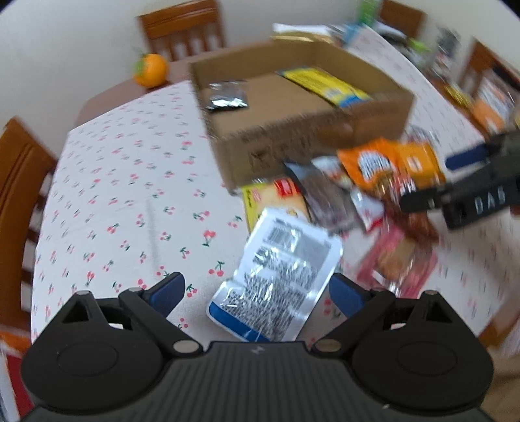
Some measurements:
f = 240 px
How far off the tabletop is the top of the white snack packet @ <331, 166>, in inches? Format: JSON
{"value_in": 0.9}

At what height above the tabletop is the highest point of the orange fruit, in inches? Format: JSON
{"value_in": 2.8}

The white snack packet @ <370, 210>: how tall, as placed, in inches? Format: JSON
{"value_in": 0.9}

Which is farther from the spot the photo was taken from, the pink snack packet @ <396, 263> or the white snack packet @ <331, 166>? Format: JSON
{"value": "white snack packet"}

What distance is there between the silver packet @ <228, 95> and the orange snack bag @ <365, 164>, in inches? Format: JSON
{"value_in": 8.6}

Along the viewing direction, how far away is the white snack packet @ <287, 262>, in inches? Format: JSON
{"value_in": 7.6}

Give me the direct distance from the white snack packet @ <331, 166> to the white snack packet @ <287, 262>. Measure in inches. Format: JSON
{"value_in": 4.5}

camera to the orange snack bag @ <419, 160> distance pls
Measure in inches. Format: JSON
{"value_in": 9.0}

